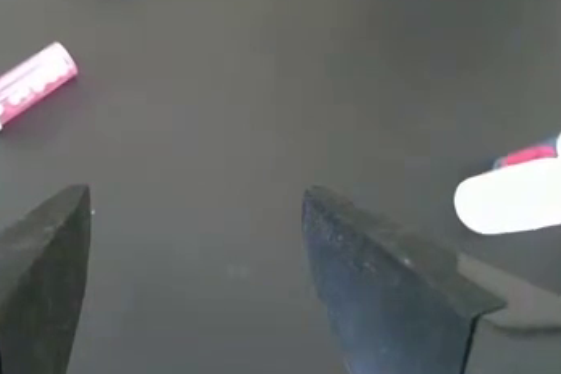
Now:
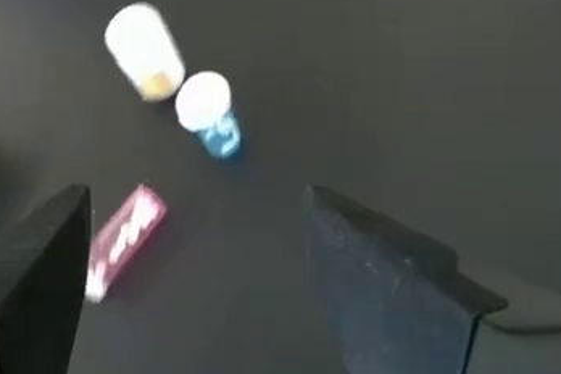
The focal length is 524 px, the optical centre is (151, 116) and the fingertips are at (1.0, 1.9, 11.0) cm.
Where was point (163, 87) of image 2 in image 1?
out of view
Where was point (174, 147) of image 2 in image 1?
[98, 16]
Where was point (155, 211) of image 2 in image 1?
[65, 70]
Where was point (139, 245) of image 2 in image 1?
[43, 96]
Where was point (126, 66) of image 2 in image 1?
out of view
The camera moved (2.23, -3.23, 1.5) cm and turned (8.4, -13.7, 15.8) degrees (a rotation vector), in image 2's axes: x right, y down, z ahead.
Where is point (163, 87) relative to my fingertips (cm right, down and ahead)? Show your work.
Same point in image 1: out of view, so can't triangulate
Depth by eye ~ 32.4 cm
Right of the camera = (x - centre x) * depth / focal length = (163 - 151) * 32.4 / 524 = 0.7 cm
Down from the camera = (y - centre y) * depth / focal length = (87 - 116) * 32.4 / 524 = -1.8 cm
Offset = (right, down, depth) - fingertips = (0.7, -1.8, 32.4) - (1.0, 1.9, 11.0) = (-0.3, -3.7, 21.4) cm
Is that point where the fingertips would close? no
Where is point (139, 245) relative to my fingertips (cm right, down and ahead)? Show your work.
Same point in image 1: (43, 96)
Lens distortion: small
Corrected for the turn = (43, 96) rotated by (-8.4, 13.7, -15.8) degrees = (177, 185)
Shift in y = 185 - 245 = -60 px
Pixels from centre = 185 - 116 = 69 px
Depth = (focal length * move down - pixels from centre * move ahead) / shift = (524 * (-3.23) - 69 * 1.5) / (-60) = (-1692.52 - 103.5) / (-60) = -1796.02 / (-60) = 29.9 cm
Right of the camera = (x - centre x) * depth / focal length = (139 - 151) * 29.9 / 524 = -0.7 cm
Down from the camera = (y - centre y) * depth / focal length = (245 - 116) * 29.9 / 524 = 7.4 cm
Offset = (right, down, depth) - fingertips = (-0.7, 7.4, 29.9) - (1.0, 1.9, 11.0) = (-1.7, 5.5, 18.9) cm
Is that point where the fingertips would close? no
